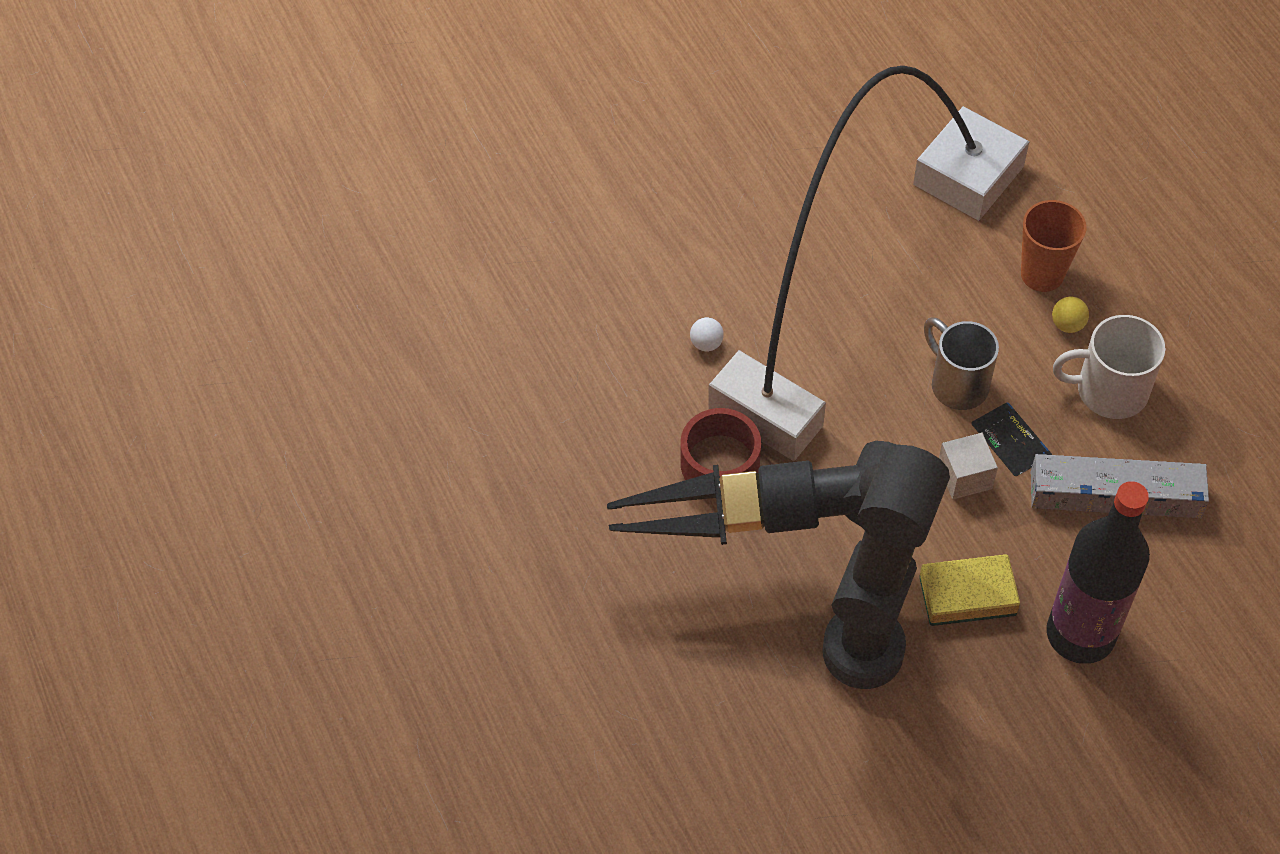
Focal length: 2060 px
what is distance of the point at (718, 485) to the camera 2.21 meters
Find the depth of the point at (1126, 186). 2.57 meters
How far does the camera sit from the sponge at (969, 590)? 2.24 meters
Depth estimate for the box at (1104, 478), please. 2.30 meters
